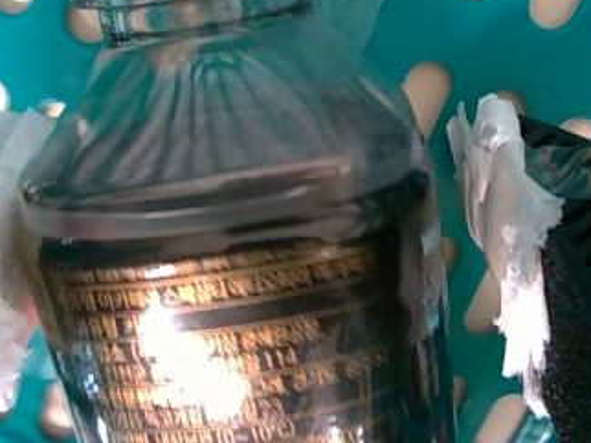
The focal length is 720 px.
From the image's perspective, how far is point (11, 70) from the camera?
0.500 ft

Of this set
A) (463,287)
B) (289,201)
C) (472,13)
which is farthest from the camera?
(463,287)

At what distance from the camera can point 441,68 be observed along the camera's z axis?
0.493ft

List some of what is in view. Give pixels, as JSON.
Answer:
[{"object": "clear coffee bottle", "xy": [248, 386]}]

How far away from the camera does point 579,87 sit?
0.496ft

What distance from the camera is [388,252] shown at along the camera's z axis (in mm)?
94

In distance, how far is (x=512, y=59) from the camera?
14.8 centimetres

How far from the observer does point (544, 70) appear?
5.88 inches

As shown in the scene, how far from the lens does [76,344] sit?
0.099 meters

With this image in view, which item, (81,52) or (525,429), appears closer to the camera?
(81,52)

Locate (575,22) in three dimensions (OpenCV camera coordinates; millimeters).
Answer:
(59, -42, 145)

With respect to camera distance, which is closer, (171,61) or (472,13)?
(171,61)

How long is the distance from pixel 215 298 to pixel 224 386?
1.2cm

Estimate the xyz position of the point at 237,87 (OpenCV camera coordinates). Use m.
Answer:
(-0.008, -0.018, 0.095)

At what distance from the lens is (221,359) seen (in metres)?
0.092

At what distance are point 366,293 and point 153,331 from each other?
0.089 ft
